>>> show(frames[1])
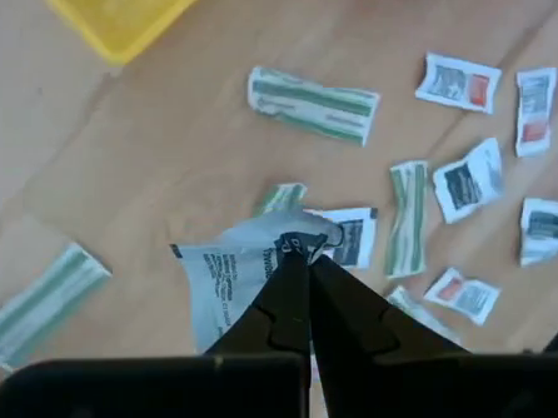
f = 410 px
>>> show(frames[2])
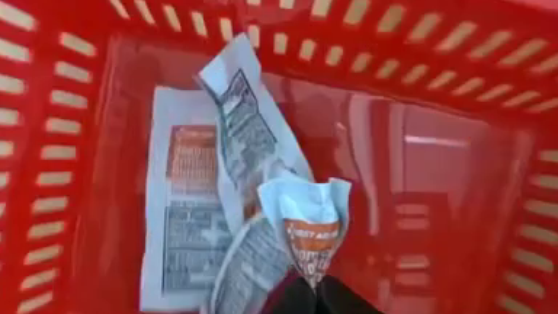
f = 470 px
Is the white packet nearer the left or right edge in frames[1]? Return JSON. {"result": "right"}
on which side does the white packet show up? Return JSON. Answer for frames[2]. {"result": "left"}
